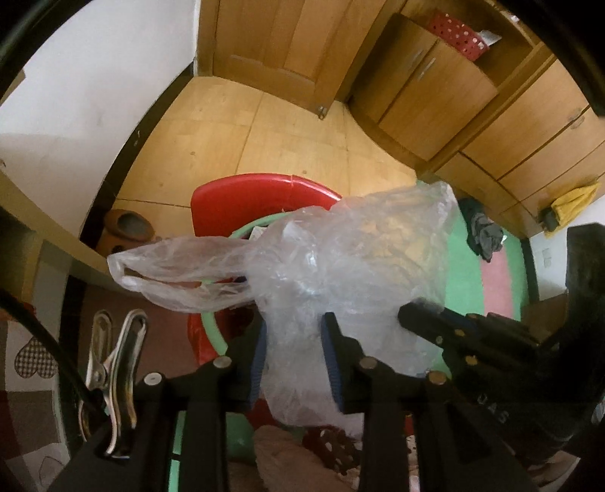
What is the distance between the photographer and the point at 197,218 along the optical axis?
335 millimetres

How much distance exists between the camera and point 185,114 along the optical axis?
2.982 ft

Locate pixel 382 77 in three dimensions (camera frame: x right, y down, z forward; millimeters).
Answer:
(446, -894, 823)

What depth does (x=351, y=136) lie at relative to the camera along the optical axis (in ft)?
3.630

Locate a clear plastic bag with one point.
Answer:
(340, 273)

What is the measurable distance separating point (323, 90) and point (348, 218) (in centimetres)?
114.1

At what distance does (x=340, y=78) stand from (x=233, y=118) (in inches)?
22.04

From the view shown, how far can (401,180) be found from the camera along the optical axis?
1098mm

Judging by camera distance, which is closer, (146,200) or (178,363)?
(178,363)

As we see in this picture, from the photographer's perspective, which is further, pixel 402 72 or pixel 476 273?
pixel 476 273

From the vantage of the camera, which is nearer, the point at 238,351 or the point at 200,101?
the point at 238,351

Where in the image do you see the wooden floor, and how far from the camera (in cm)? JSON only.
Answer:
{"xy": [227, 151], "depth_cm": 89.1}

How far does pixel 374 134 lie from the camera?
1092 millimetres

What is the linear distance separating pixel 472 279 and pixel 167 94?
1.935m

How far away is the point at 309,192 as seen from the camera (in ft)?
1.120

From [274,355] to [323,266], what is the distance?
0.064 m

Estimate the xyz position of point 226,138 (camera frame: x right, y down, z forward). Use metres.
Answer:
(-0.296, -0.537, 0.911)

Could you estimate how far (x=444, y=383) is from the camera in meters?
0.063

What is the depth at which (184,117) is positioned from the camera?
0.902 meters
